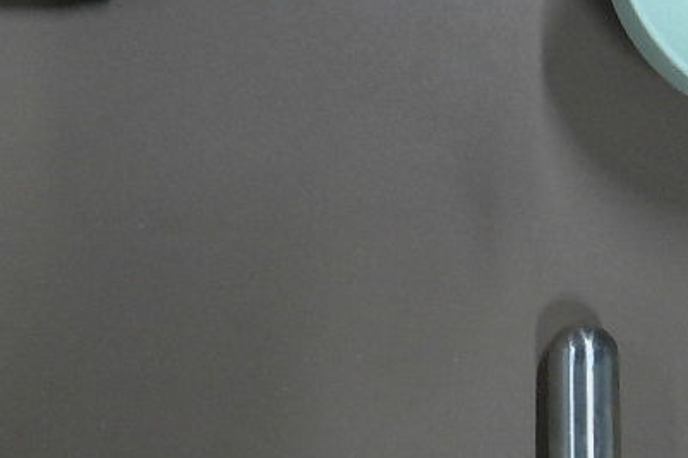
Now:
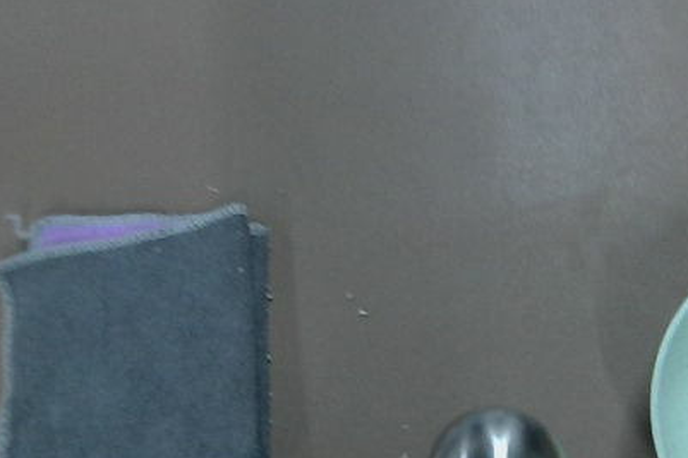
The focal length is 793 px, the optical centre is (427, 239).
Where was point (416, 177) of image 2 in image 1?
out of view
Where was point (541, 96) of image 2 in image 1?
out of view
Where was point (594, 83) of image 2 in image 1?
out of view
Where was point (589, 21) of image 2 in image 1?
out of view
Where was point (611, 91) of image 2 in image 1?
out of view
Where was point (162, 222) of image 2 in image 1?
out of view
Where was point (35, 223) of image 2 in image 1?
out of view
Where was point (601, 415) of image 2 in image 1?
out of view
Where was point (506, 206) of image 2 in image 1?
out of view
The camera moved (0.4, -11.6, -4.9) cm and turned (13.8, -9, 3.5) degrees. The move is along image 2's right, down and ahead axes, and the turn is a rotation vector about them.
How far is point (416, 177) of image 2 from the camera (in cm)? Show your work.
In image 1: out of view, so can't triangulate
Estimated depth ≈ 38.7 cm
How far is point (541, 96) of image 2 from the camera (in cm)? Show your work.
In image 1: out of view, so can't triangulate
Estimated depth ≈ 39.2 cm
